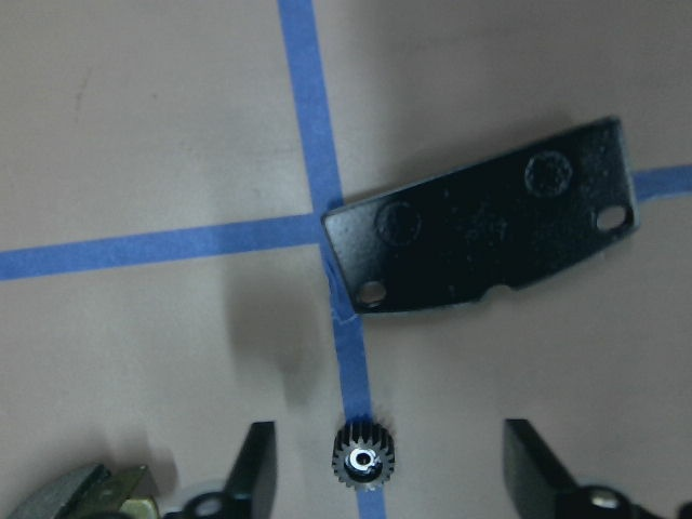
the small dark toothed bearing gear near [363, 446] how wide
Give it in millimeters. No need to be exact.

21

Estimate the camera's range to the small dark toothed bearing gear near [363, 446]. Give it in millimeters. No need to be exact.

170

